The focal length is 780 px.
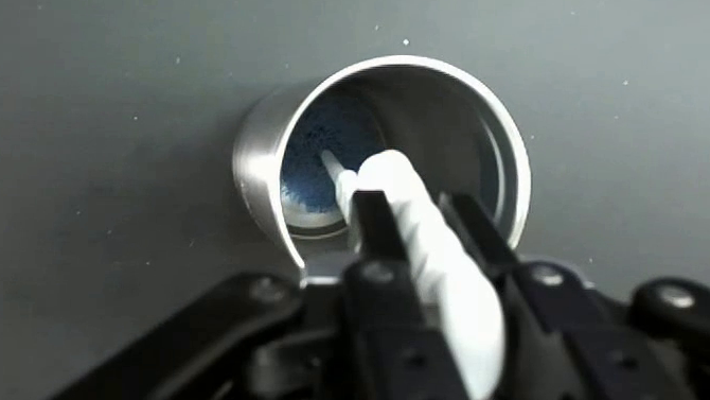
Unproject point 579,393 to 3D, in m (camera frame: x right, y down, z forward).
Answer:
(0.028, 0.024, 0.102)

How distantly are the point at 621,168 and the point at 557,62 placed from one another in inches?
3.15

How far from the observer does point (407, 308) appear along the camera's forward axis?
4.64 inches

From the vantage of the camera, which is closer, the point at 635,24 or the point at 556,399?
the point at 556,399

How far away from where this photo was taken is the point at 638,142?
1.696 ft

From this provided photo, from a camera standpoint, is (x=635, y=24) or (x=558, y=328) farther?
(x=635, y=24)

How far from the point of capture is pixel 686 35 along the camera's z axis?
20.31 inches

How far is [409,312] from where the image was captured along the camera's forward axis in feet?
0.383

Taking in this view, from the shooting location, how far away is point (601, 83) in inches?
20.01

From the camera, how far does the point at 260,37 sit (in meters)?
0.465

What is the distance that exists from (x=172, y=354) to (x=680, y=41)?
488 mm

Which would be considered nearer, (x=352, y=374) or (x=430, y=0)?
(x=352, y=374)

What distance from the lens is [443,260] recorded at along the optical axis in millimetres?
145

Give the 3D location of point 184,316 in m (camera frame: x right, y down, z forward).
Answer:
(-0.025, 0.017, 0.113)

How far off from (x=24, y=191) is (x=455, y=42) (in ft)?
0.912

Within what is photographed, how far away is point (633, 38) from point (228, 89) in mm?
259

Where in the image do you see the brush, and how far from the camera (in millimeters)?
(448,282), 140 millimeters

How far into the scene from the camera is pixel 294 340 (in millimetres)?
119
